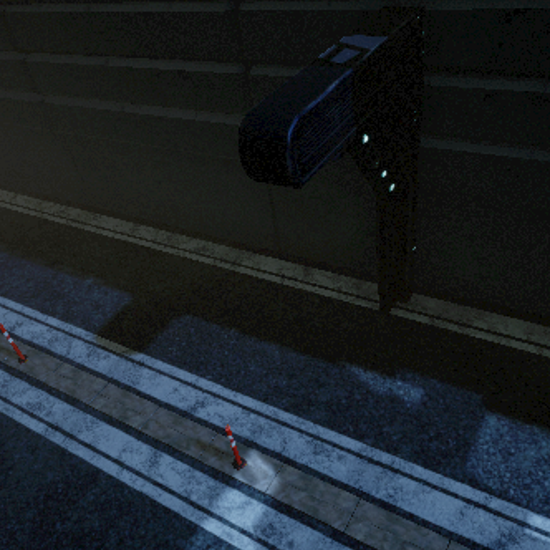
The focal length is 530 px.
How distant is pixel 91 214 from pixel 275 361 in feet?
25.8

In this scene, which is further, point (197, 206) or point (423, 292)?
point (197, 206)

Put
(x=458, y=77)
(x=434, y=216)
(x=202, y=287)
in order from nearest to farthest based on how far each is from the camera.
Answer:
1. (x=458, y=77)
2. (x=434, y=216)
3. (x=202, y=287)

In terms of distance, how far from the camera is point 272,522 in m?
7.05

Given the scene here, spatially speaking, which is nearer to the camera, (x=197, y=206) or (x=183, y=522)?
(x=183, y=522)

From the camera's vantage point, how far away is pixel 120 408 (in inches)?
355

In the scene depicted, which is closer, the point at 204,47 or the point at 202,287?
the point at 204,47

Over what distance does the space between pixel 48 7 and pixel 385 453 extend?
1045 cm

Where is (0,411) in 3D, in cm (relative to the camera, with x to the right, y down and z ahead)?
(-499, 251, 937)

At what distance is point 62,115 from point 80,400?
22.8 feet

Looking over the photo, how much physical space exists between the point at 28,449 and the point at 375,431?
5738 millimetres

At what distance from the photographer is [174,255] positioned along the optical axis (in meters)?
12.5

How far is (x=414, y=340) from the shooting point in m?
9.34

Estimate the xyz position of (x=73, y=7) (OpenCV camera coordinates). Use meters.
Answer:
(-3.83, -5.02, 10.58)

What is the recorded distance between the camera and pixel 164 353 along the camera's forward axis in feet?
32.7

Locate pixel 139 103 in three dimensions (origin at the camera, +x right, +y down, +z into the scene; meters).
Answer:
(-2.76, -3.43, 11.17)

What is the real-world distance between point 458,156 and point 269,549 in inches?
247

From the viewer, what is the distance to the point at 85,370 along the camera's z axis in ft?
32.6

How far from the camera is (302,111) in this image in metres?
5.20

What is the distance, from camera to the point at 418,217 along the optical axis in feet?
31.0

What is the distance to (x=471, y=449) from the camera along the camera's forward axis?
24.6 feet

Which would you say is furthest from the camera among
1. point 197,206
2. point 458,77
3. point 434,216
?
point 197,206

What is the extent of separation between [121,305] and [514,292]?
304 inches
